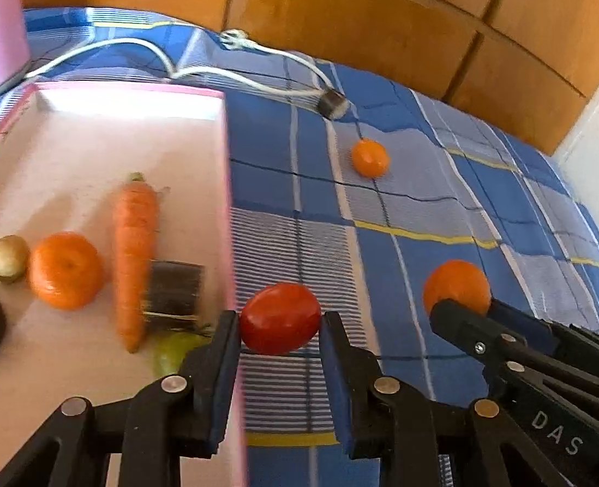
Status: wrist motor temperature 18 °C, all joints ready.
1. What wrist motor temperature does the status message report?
18 °C
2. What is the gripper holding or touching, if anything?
The gripper is holding a shiny red, tomato-like object between its fingers.
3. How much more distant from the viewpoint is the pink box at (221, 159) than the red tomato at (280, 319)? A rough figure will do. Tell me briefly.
Around 10 cm deeper.
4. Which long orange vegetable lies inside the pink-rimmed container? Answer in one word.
Carrot
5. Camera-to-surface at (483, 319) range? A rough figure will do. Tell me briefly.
Roughly 13 cm.
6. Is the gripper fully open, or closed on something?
The gripper is closed on an object.
